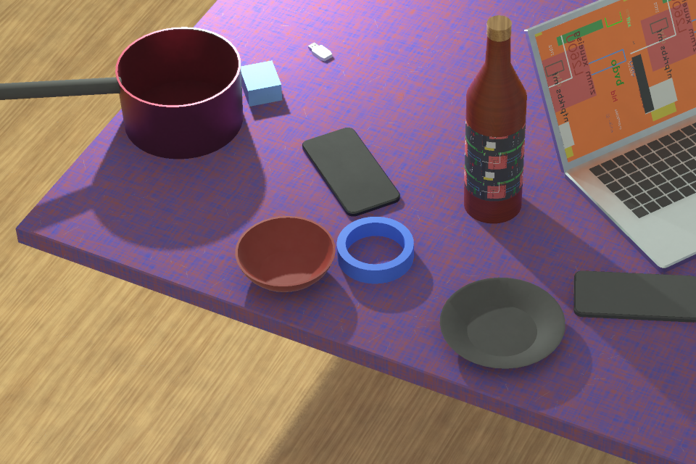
How big is the depth gap between the USB stick seen at (x=320, y=51) and the plate seen at (x=502, y=322)? -> Something like 1.3 feet.
Estimate how far from the lens the phone seen at (x=351, y=172) is. -> It's roughly 8.8 feet from the lens.
Is the spot at pixel (x=210, y=241) nearer than 18 feet to the camera or not? -> Yes.
From where this photo was taken, how far away is the block seen at (x=261, y=83)? -> Roughly 9.1 feet from the viewpoint.
Give me the depth of the spot at pixel (x=322, y=282). -> Approximately 8.3 feet.
how far away is the spot at pixel (x=397, y=92) from the camera in this shot -> It's roughly 9.2 feet from the lens.
